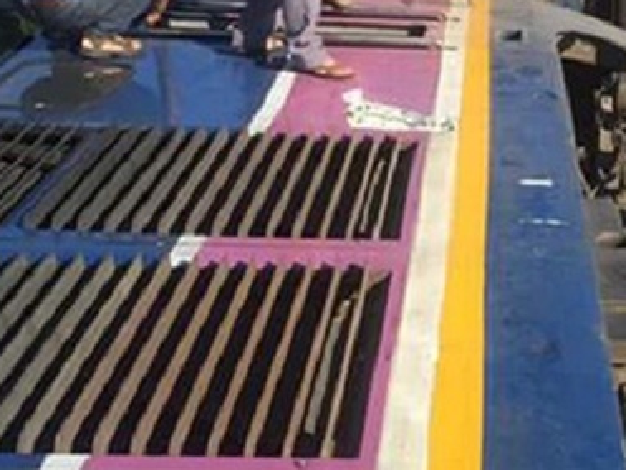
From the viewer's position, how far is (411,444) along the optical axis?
2.12 m

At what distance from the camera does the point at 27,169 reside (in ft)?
11.6

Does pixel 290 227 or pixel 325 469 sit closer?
pixel 325 469

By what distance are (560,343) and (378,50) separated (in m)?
2.33

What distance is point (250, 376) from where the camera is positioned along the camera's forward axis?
2420 mm

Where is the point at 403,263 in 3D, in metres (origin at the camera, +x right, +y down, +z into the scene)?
(0.19, 0.06, 2.86)

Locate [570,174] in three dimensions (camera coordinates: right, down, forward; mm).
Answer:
(666, -158, 3428)

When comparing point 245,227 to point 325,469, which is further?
point 245,227

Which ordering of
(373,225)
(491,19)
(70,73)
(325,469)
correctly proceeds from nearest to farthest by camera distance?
(325,469) → (373,225) → (70,73) → (491,19)

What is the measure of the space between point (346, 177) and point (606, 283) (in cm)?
71

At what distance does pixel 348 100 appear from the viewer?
13.4 ft

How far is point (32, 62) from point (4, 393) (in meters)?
2.33

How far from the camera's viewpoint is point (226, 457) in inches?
83.5

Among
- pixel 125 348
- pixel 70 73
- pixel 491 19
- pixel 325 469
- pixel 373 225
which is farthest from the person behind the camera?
pixel 491 19

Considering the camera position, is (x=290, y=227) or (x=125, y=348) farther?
(x=290, y=227)

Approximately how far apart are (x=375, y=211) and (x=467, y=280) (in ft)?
1.62

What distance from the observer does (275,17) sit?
444 cm

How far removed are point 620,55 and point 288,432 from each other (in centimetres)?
346

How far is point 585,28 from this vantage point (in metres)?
5.22

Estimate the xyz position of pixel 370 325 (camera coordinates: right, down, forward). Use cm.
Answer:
(11, 17, 259)

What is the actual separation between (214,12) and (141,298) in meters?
2.70

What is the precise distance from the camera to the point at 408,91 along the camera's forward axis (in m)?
4.16

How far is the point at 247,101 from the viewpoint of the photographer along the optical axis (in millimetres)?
4075
